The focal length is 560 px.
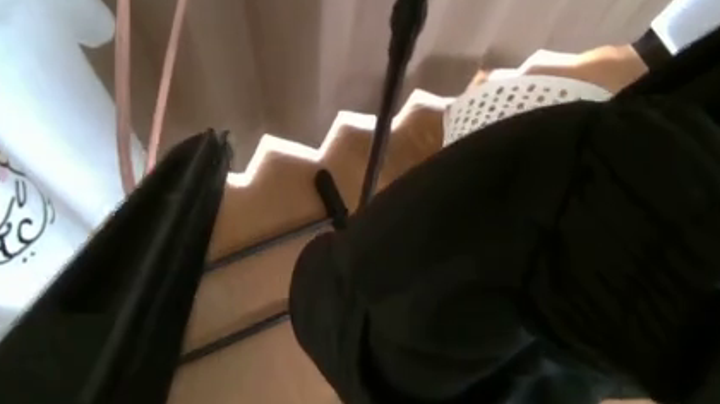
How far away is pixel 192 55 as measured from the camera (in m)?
0.831

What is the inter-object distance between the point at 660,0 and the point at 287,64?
1.052 metres

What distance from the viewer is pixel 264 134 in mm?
1297

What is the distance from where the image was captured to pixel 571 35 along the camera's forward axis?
1.418 m

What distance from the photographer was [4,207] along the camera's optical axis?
1.705 feet

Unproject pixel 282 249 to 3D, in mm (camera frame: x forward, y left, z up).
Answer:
(1265, 173, -101)

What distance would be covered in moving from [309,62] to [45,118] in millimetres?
470

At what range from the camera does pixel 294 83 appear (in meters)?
1.066

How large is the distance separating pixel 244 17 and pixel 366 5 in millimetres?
238

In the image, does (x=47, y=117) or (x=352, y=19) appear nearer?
(x=47, y=117)

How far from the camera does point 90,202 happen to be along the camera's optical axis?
2.679 feet

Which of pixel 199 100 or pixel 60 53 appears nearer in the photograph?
pixel 60 53

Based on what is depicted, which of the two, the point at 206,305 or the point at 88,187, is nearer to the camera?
the point at 88,187

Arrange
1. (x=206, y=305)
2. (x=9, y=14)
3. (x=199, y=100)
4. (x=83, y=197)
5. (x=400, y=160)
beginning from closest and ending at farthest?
(x=9, y=14), (x=83, y=197), (x=199, y=100), (x=206, y=305), (x=400, y=160)

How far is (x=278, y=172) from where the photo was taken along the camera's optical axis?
4.407 ft

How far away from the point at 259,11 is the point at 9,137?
430mm

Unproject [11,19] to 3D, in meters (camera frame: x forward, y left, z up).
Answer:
(0.511, 0.322, 0.169)

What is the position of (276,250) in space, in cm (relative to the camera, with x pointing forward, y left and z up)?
(126.2, 18.4, -10.5)

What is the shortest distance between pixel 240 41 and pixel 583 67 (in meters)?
1.061

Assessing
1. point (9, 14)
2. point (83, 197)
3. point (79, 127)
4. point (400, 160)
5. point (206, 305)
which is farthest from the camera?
point (400, 160)

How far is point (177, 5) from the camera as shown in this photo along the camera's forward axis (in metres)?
0.721

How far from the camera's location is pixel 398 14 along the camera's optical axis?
0.518 meters

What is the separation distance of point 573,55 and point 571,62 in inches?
0.79
